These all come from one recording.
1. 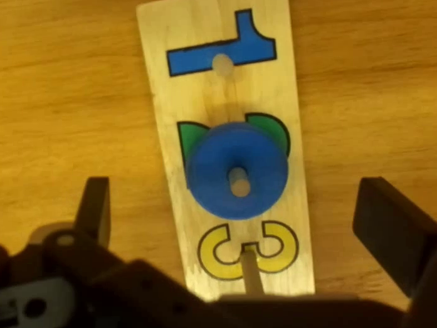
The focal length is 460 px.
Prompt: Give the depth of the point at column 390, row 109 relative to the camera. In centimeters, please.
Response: 19.2 centimetres

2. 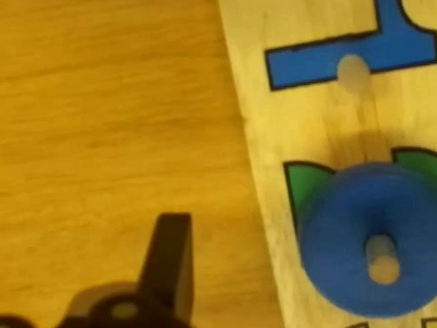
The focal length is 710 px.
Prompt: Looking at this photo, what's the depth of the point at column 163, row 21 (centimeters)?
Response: 17.8 centimetres

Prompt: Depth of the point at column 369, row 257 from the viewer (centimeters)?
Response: 16.5 centimetres

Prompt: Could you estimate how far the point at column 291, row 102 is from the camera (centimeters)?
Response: 17.4 centimetres

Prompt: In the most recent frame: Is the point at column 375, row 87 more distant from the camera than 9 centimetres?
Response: yes

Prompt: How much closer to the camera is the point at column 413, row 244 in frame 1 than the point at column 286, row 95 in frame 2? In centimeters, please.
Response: 3.6 centimetres

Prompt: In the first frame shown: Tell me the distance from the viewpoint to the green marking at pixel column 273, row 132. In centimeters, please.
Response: 18.5 centimetres

